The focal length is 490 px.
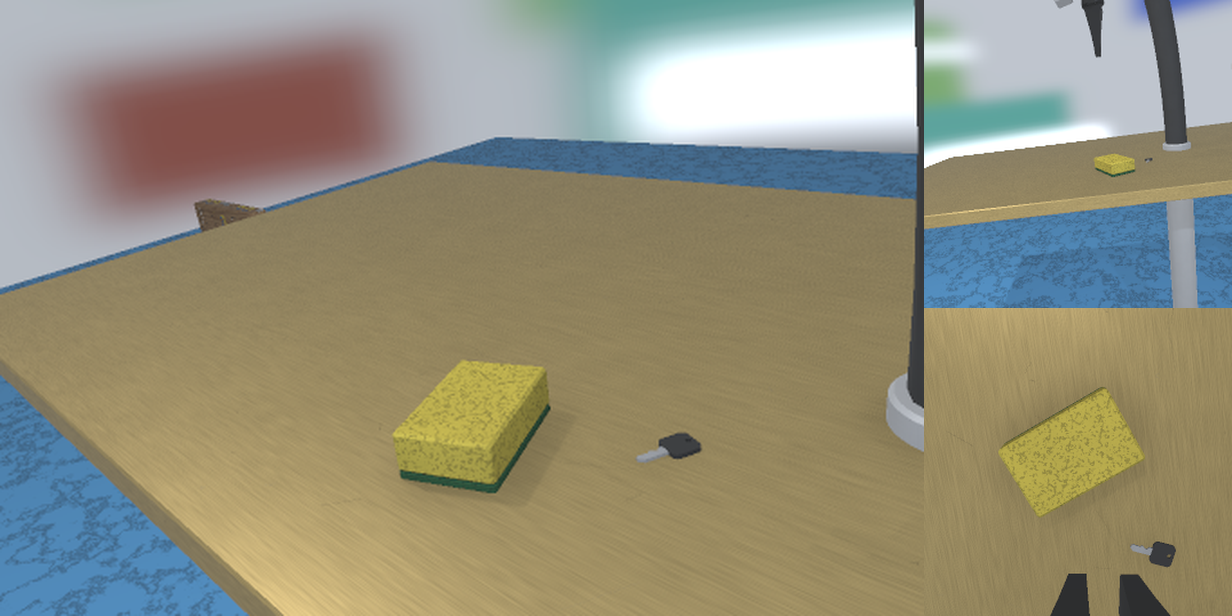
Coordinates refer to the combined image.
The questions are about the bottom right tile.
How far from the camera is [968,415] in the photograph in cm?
43.6

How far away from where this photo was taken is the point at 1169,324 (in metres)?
0.423

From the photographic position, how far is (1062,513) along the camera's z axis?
1.497 ft

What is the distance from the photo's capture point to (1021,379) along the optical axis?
0.430m
